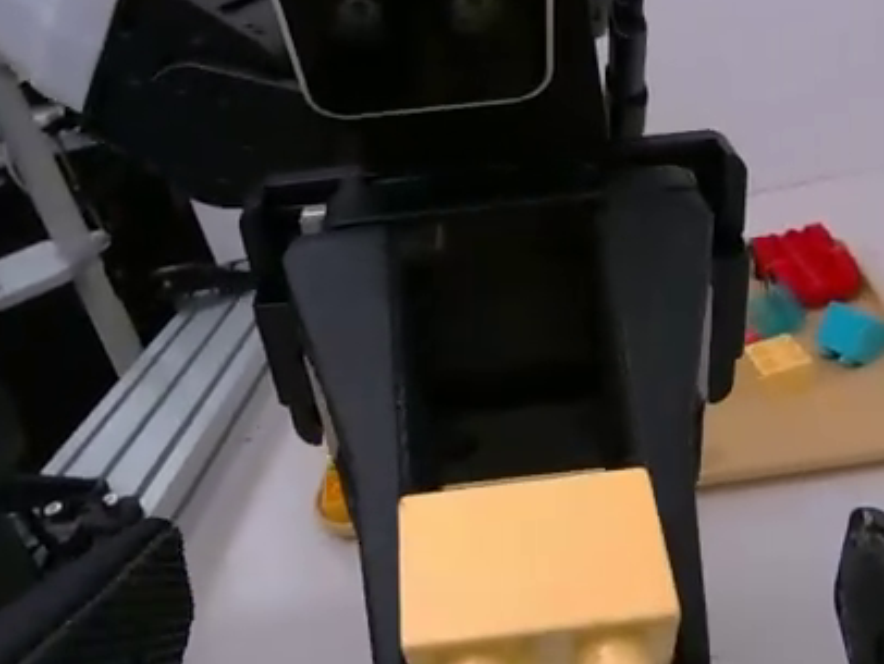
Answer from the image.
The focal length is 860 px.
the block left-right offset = Right 0.3 cm
